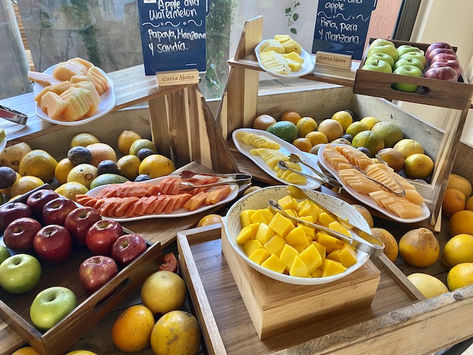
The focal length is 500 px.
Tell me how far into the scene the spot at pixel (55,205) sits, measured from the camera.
1.094 m
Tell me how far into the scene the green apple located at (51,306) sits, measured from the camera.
0.896 m
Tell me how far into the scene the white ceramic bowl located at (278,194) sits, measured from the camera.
0.977 m
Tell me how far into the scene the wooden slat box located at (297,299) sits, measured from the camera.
0.808 m
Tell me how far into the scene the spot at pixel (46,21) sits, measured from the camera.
1.647 m
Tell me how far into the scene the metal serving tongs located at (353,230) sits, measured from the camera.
0.879 m
